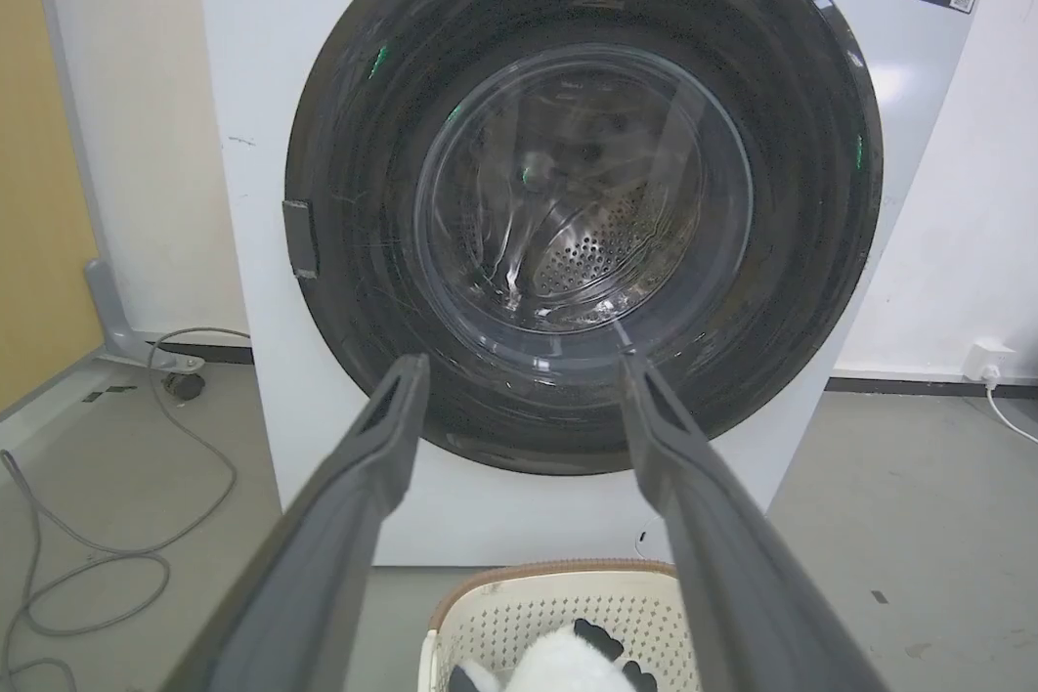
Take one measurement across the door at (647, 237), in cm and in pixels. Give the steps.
Real size ≈ 48.4 cm
Opposite edges: (287, 237), (871, 237)
Size in pixels = 871 - 287 = 584 px
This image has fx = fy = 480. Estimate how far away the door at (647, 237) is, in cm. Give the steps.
Distance from the camera = focal length * real size / size in pixels = 480 * 48.4 / 584 = 39.8 cm
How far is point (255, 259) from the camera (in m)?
0.416
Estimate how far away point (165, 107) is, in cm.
80.7
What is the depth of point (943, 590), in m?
0.694
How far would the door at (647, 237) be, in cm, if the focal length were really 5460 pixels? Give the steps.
Distance from the camera = focal length * real size / size in pixels = 5460 * 48.4 / 584 = 452.5 cm
